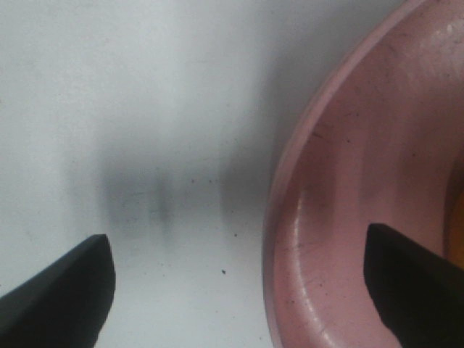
Sideways and up-down adjustment to point the claw at the pink plate located at column 348, row 218? No need to be exact.
Right: 4 centimeters, up: 0 centimeters.
how far in front of the tool tip is the pink plate located at column 348, row 218, along the approach
No need to be exact.
3 centimeters.
